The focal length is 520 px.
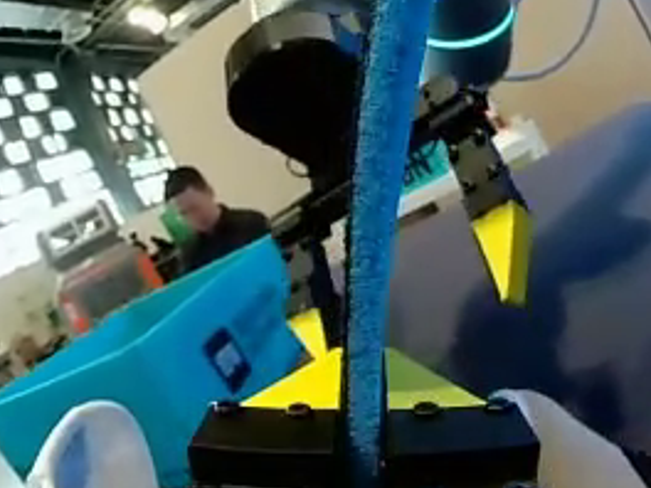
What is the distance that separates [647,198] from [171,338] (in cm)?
48.0

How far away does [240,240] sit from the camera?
6.858 feet

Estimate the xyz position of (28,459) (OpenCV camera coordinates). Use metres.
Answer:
(-0.326, 0.251, 0.474)

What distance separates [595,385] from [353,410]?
256mm

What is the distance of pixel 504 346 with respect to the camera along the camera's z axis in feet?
1.28

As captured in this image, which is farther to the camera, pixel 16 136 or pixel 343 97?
pixel 16 136

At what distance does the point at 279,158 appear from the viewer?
2.54 meters

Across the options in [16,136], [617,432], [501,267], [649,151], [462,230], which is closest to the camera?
[501,267]

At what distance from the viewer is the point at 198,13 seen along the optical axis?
6689mm

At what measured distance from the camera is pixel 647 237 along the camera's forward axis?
396 mm

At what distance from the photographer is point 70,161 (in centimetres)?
711.3

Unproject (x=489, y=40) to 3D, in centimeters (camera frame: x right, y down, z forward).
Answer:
(12.8, -15.6, 36.9)

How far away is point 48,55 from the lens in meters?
6.95

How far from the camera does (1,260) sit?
6.33 metres

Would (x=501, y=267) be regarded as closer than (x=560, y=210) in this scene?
Yes

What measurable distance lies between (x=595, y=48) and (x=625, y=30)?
15.1 centimetres

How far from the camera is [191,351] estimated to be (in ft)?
1.49

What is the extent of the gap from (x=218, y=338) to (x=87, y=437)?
360 mm

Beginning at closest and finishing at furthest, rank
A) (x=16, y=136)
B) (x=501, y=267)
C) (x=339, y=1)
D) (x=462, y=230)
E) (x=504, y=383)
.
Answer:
(x=501, y=267) → (x=339, y=1) → (x=504, y=383) → (x=462, y=230) → (x=16, y=136)

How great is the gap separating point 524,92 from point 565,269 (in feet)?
5.52

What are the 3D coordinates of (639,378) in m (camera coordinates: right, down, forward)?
(0.177, 0.085, 0.256)

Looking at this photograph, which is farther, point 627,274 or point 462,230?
point 462,230

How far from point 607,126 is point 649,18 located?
53.36 inches
